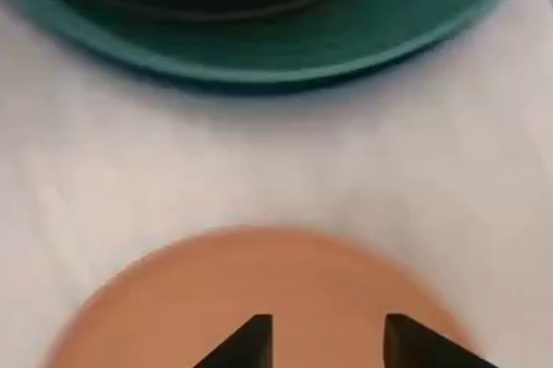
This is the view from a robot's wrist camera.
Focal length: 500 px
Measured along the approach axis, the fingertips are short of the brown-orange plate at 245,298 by 91 millimeters.
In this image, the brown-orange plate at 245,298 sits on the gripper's left.
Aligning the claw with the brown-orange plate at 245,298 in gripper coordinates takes 25 millimeters to the left and 35 millimeters down.
